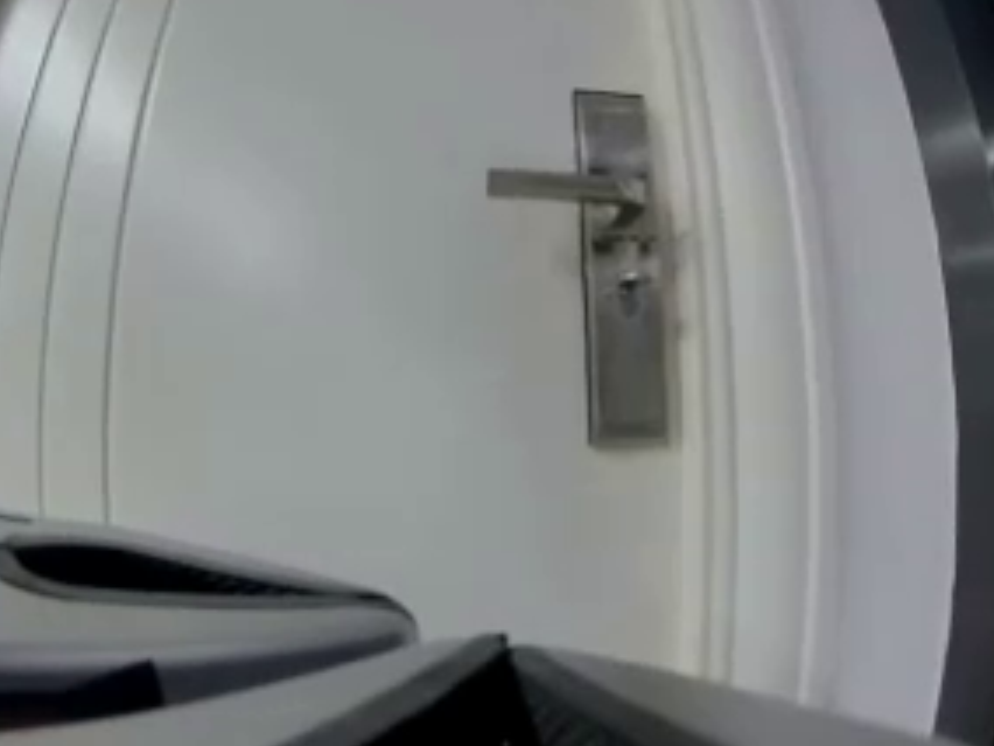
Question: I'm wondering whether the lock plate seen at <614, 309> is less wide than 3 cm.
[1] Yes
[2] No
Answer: [2]

